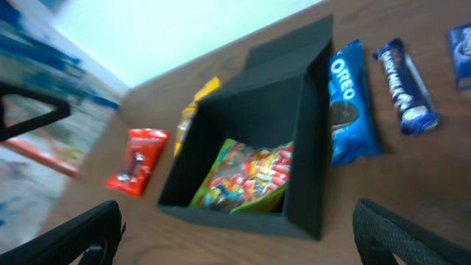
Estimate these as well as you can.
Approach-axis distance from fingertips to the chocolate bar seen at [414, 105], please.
164mm
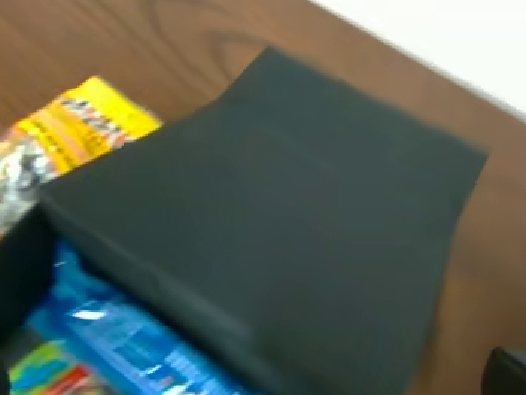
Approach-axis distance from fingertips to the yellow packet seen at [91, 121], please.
251mm
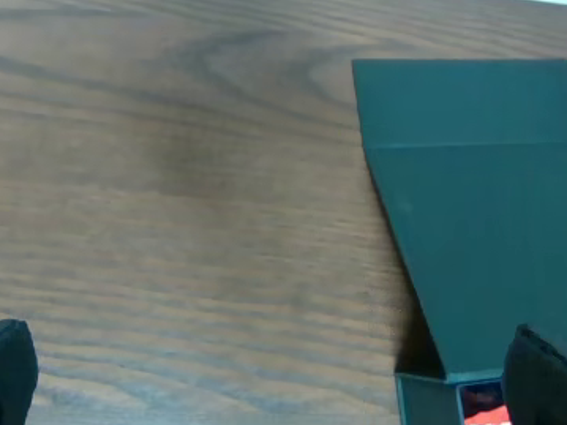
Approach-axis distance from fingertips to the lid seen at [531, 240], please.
222mm
